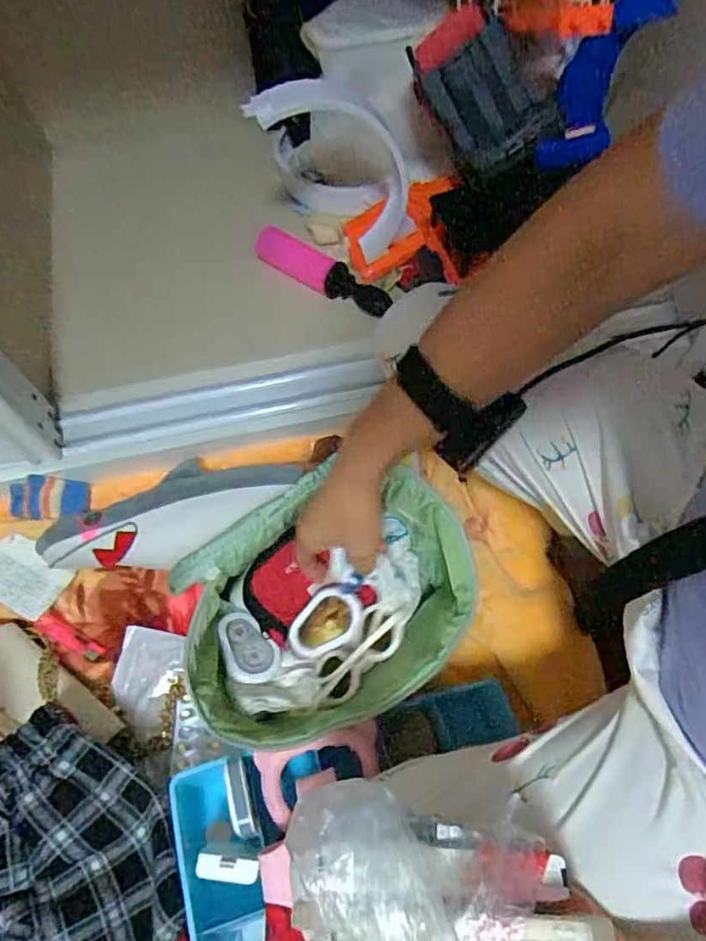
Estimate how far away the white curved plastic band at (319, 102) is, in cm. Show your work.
Edges: (281, 83), (405, 234)
Actual size ≈ 24.0 cm
Size in the image = √((405 - 281)² + (234 - 83)²) = 195 px
Focal length ≈ 580 px
Depth = focal length × actual size / size in the image = 580 × 24.0 / 195 = 71.4 cm
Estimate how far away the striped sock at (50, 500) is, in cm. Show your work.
Edges: (9, 497), (91, 497)
Actual size ≈ 9.7 cm
Size in the image = 91 - 9 = 82 px
Depth = focal length × actual size / size in the image = 580 × 9.7 / 82 = 68.6 cm
